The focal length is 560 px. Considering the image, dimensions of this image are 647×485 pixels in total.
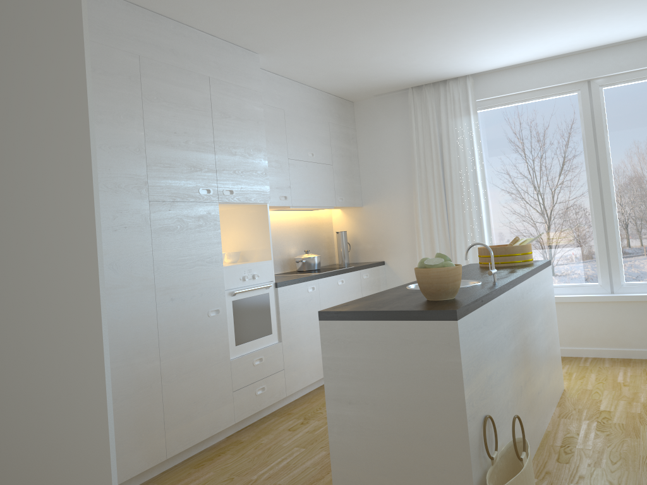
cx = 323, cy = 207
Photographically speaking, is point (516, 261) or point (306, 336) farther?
point (306, 336)

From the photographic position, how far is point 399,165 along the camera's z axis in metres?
5.86

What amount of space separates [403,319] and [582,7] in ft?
9.58

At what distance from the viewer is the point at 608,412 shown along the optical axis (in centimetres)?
354

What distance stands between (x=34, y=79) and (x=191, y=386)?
6.85 ft

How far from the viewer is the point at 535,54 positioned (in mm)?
4930

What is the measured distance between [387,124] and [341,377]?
3.99 metres

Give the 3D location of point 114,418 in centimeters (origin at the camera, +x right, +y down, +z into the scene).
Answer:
(-107, 108, 285)

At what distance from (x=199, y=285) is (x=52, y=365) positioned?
5.39 ft

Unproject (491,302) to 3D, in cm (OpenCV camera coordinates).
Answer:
(76, 43, 254)

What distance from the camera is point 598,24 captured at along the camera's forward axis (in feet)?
14.0

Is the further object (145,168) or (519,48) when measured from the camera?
(519,48)

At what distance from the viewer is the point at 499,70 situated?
5349 millimetres

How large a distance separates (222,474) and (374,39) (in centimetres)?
310

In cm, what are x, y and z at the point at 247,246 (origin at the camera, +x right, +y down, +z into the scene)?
(-58, 30, 432)

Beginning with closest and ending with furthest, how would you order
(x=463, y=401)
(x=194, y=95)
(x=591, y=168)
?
(x=463, y=401), (x=194, y=95), (x=591, y=168)

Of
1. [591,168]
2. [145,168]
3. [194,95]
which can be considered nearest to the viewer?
[145,168]

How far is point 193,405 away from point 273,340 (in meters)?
0.91

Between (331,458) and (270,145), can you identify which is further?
(270,145)

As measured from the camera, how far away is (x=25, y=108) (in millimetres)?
1923

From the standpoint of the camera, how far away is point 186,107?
3.54m

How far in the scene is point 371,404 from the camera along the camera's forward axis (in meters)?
2.25

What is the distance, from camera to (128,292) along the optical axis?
3.01 m
